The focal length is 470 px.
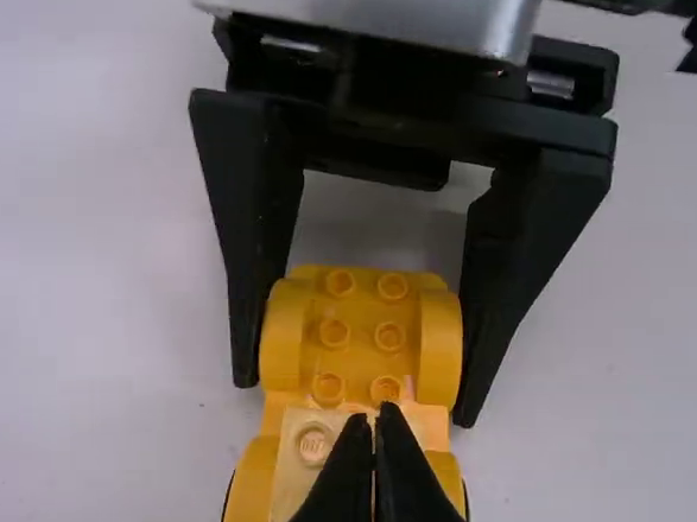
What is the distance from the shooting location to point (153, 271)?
0.171 metres

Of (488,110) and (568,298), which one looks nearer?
(488,110)

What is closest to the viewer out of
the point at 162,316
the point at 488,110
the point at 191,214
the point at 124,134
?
the point at 488,110

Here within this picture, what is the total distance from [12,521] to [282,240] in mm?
108

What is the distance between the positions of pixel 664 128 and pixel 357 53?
17.4cm

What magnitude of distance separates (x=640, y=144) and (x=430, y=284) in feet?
0.446

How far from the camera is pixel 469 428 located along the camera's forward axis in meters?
0.142

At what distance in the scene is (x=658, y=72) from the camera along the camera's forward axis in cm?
22.2

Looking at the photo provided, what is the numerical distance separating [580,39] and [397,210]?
0.148 m

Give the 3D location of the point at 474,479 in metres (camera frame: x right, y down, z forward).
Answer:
(0.037, 0.065, 0.135)

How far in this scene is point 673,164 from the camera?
193 millimetres

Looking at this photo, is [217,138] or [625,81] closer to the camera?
[217,138]

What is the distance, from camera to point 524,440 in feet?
0.458

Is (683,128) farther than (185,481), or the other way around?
(683,128)

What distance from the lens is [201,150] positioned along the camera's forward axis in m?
0.111

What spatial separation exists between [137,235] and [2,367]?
0.196 feet

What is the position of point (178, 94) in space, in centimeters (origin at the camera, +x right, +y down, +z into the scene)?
(-7.7, -7.6, 21.5)

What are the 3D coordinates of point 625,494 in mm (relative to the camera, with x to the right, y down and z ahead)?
(82, 69, 132)

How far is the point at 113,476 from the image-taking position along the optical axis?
0.137 meters

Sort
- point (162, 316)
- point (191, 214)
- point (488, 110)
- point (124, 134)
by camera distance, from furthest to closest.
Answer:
1. point (124, 134)
2. point (191, 214)
3. point (162, 316)
4. point (488, 110)

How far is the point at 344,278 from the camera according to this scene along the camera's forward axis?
0.451 ft

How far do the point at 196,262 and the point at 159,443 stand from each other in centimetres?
6.2

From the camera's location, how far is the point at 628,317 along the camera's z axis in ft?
0.521
